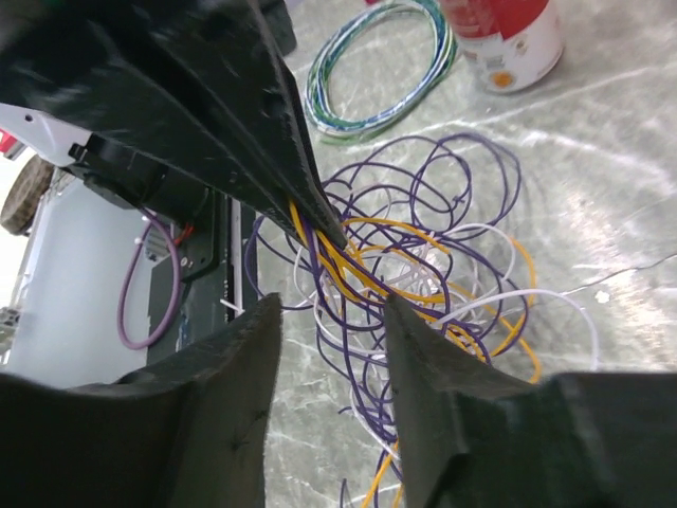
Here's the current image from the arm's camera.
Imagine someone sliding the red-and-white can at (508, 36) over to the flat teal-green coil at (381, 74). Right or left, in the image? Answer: Left
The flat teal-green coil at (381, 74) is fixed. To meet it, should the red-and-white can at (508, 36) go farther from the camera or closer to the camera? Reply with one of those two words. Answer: Farther
